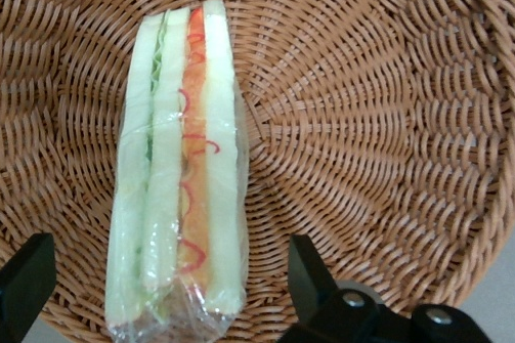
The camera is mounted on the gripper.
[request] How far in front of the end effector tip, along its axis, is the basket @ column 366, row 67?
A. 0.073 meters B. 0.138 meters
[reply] A. 0.073 meters
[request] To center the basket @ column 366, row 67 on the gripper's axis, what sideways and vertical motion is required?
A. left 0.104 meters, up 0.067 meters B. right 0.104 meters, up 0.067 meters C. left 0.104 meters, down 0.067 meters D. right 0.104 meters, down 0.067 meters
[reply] B. right 0.104 meters, up 0.067 meters
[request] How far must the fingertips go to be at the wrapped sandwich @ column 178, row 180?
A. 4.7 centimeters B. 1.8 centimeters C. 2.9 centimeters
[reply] C. 2.9 centimeters
